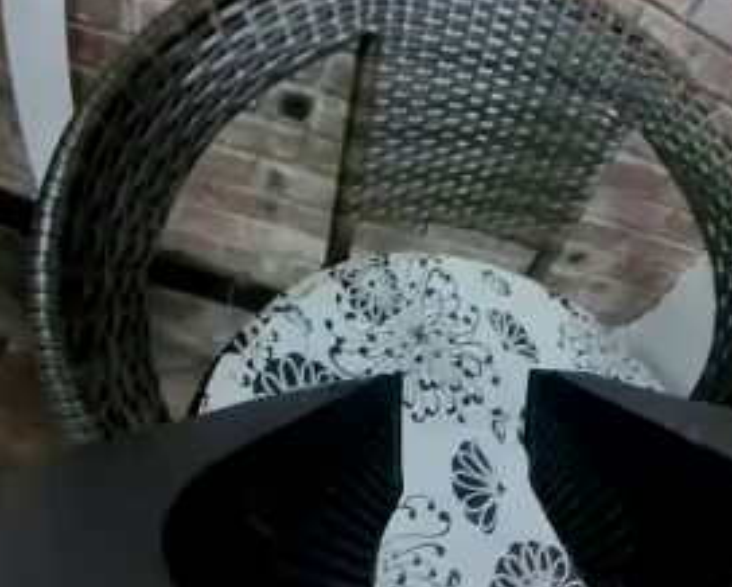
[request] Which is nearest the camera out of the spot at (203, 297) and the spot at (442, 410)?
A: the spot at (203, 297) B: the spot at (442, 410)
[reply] B
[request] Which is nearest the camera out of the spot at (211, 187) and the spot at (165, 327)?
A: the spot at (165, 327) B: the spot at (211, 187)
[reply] B
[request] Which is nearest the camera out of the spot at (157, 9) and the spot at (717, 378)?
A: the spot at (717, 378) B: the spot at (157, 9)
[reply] A
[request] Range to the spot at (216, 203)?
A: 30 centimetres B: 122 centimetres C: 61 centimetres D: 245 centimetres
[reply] C
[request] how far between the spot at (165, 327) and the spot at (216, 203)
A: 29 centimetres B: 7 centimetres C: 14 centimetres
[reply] A
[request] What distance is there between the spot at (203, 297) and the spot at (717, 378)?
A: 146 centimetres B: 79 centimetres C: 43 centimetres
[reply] B
